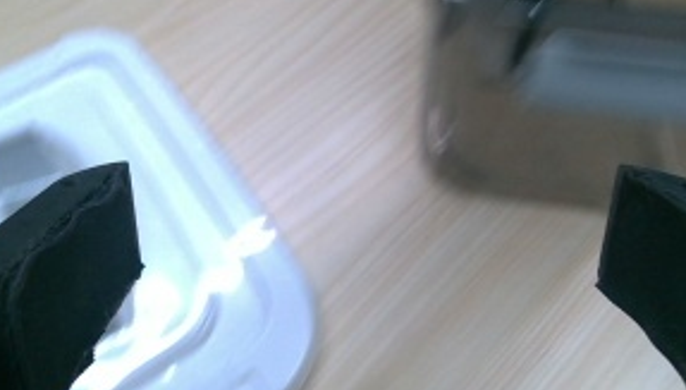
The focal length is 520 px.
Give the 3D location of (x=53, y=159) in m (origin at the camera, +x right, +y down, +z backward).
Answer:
(-0.148, -0.018, -0.258)

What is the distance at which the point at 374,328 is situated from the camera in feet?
0.740

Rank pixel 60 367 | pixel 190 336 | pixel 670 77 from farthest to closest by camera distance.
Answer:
pixel 190 336 > pixel 670 77 > pixel 60 367

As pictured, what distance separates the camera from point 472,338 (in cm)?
22.4

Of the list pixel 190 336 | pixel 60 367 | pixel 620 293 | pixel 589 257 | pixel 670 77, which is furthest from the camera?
pixel 589 257

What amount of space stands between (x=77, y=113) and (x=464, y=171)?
210 millimetres

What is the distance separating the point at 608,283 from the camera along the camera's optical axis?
96 millimetres

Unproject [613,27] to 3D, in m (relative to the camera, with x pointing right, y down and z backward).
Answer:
(0.069, -0.043, -0.132)

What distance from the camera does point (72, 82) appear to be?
0.287 metres

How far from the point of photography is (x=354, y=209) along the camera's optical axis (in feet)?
0.833

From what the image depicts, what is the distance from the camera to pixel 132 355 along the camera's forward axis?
21.8 cm

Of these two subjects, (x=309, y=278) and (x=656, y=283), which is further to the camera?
(x=309, y=278)

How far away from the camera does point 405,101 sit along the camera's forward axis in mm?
287

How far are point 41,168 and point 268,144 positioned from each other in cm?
11.5

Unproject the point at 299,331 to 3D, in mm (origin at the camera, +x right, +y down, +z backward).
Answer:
(-19, 58, -225)

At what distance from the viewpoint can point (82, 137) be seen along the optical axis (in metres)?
0.266

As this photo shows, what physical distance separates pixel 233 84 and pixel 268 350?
0.151 m

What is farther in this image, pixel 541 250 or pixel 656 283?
pixel 541 250

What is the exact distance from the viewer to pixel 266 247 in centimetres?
24.3

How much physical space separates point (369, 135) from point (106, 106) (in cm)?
14.5

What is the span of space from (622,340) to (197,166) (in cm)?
20.8

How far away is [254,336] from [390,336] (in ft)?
0.189

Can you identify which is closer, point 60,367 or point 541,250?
point 60,367
